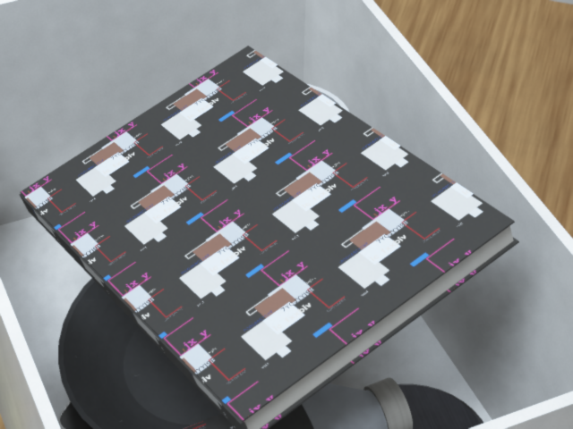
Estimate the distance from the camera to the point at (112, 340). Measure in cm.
79.0 centimetres

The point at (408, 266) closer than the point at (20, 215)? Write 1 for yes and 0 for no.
1

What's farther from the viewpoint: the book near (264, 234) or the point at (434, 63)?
The point at (434, 63)

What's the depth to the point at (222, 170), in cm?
70.1 centimetres

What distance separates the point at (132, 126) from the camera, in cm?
75.1 centimetres

